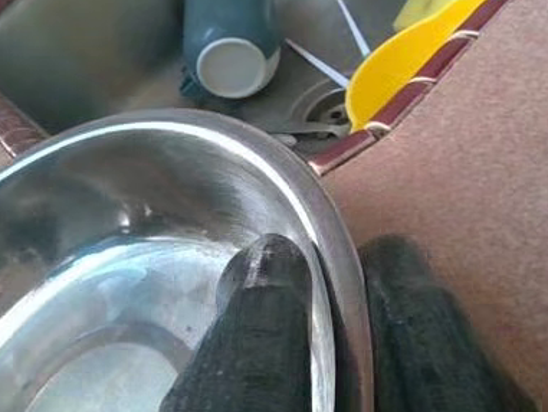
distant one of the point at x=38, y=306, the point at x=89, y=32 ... point at x=89, y=32
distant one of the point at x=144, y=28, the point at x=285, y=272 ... point at x=144, y=28
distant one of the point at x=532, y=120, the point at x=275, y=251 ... point at x=532, y=120
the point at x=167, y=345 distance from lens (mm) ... 147
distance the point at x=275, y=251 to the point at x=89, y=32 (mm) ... 432
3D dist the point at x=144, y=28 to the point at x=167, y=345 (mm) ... 400
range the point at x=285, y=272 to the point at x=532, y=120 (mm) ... 73
